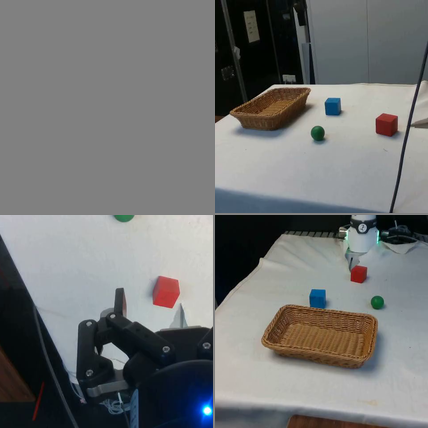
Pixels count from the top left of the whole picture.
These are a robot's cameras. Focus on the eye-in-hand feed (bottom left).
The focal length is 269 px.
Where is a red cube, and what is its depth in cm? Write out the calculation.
Pixel: (165, 292)
Endpoints: (161, 306), (168, 277)
Span in pixels = √((168 - 161)² + (306 - 277)²) = 30 px
Real span ≈ 6.8 cm
Distance from the camera = focal length · real span / span in pixels = 269 · 6.8 / 30 = 61.0 cm
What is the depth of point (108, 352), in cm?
84.3
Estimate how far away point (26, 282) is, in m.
0.65
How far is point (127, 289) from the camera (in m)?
0.66
